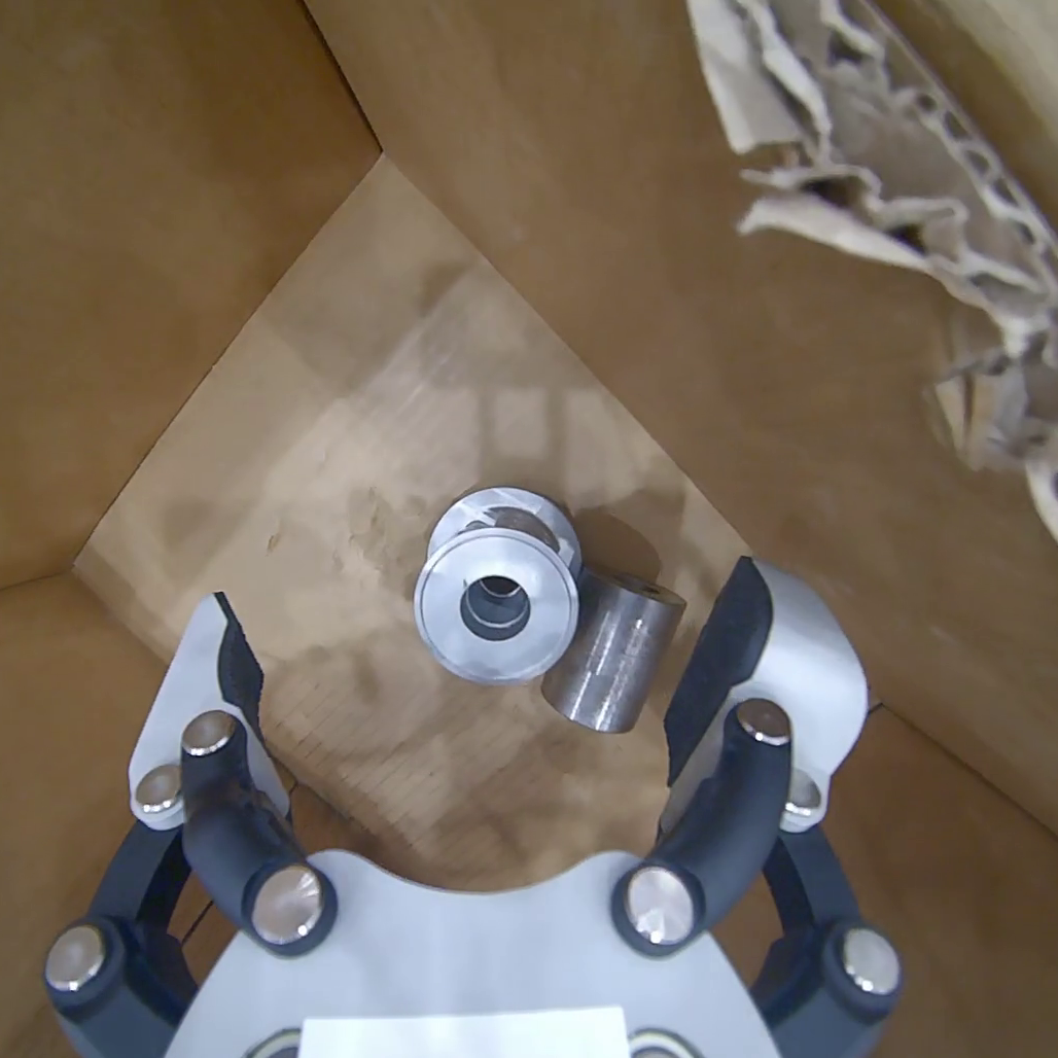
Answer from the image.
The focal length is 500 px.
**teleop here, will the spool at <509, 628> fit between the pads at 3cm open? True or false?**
False.

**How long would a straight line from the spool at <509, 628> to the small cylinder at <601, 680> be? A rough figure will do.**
4cm.

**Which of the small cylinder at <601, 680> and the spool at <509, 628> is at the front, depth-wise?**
The spool.

